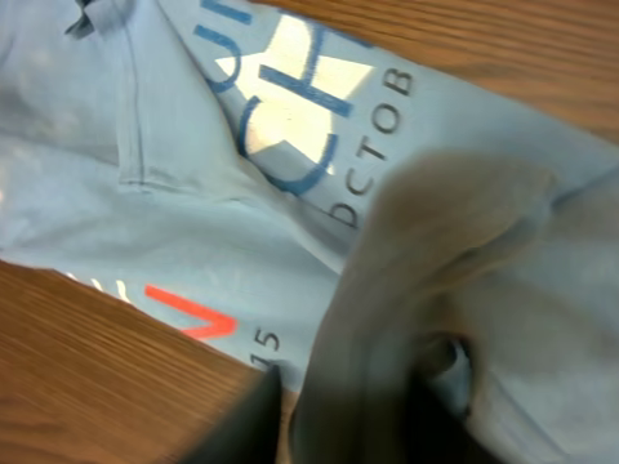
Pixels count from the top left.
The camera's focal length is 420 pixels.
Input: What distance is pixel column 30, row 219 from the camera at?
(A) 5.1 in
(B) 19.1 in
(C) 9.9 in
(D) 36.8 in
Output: (C)
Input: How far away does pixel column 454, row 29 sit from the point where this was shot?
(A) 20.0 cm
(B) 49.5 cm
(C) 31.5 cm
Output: (A)
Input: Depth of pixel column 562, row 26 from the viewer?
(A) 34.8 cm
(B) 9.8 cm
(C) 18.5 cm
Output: (C)
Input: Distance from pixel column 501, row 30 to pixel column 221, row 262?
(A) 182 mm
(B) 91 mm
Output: (A)
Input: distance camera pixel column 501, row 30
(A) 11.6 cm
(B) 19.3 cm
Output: (B)
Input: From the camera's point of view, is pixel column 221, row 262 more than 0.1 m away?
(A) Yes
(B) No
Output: (A)
